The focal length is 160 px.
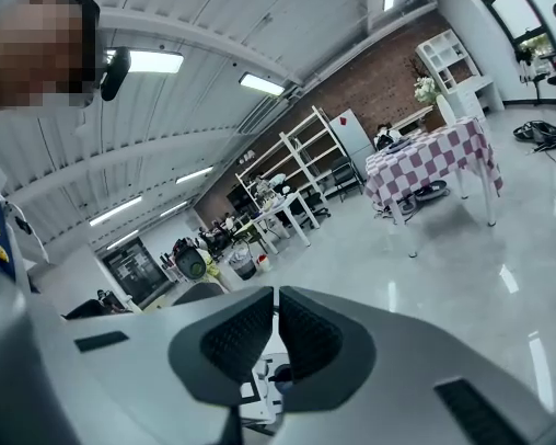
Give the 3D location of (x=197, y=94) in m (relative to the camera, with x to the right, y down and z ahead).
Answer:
(-1.273, -1.975, 1.982)

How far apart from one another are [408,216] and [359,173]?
220.9cm

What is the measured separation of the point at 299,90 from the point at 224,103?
1.85m

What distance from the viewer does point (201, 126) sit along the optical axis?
2.93 meters

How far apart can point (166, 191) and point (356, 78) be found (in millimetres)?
6150

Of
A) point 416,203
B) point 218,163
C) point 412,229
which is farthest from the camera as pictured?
point 218,163

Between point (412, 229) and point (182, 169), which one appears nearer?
point (412, 229)

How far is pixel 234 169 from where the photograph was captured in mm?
5112

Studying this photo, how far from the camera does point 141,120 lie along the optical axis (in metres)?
1.68

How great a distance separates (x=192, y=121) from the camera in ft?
8.34

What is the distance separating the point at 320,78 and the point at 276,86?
1422mm

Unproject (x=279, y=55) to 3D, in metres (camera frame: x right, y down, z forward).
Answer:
(0.038, -2.846, 2.011)

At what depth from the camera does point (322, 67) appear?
2830 mm

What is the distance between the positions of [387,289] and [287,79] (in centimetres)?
390.8

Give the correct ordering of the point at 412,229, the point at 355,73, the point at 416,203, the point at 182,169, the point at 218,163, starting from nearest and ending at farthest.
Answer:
the point at 412,229 < the point at 416,203 < the point at 355,73 < the point at 182,169 < the point at 218,163

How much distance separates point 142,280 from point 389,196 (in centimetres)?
643.1

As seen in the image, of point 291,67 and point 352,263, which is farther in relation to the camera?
point 291,67

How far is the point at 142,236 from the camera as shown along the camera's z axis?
4.54 metres

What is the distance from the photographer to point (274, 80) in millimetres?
2719

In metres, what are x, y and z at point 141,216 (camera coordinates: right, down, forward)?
(-4.440, -0.100, 4.478)

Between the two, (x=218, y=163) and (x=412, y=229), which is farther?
(x=218, y=163)

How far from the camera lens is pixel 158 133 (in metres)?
2.21

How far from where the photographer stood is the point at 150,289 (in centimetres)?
438.3
